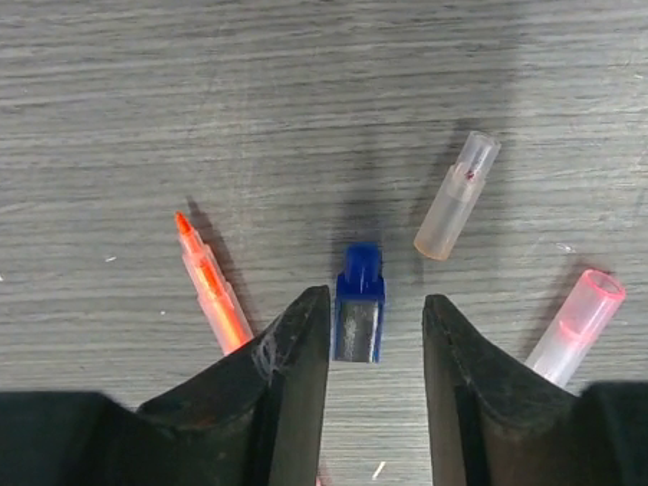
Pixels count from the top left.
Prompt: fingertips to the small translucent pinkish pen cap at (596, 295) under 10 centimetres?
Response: Yes.

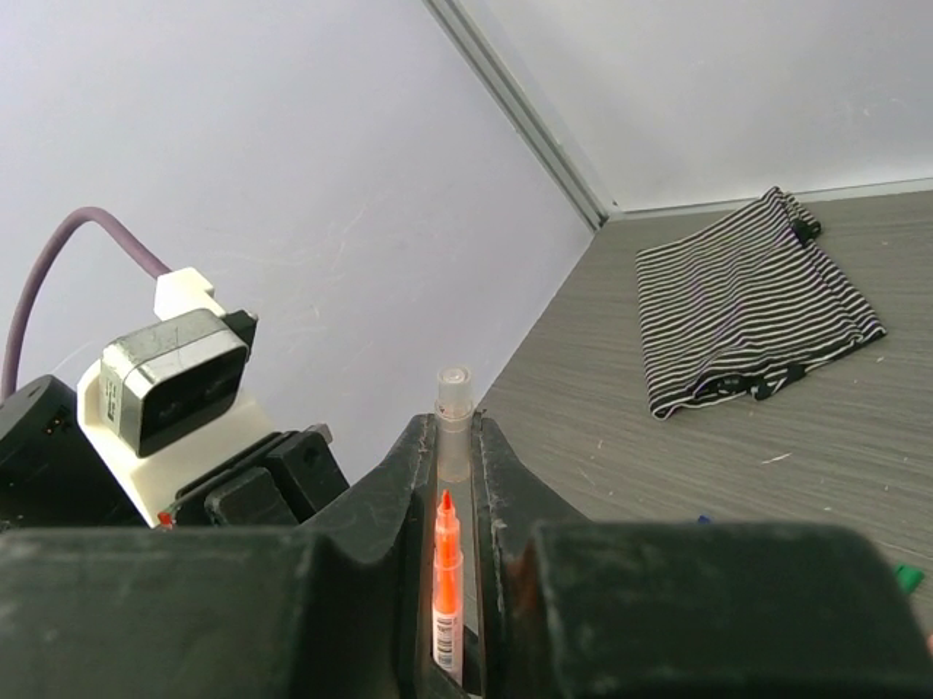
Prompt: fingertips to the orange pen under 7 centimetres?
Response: Yes.

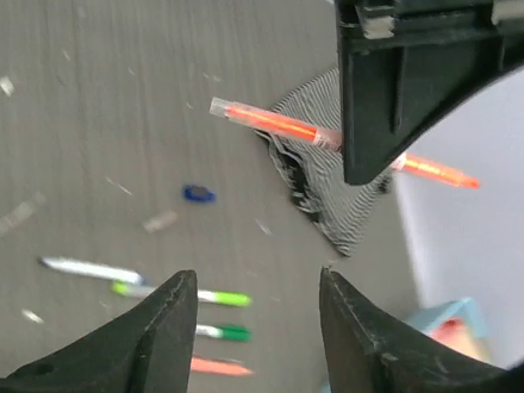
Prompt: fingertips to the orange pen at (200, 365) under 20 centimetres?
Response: No.

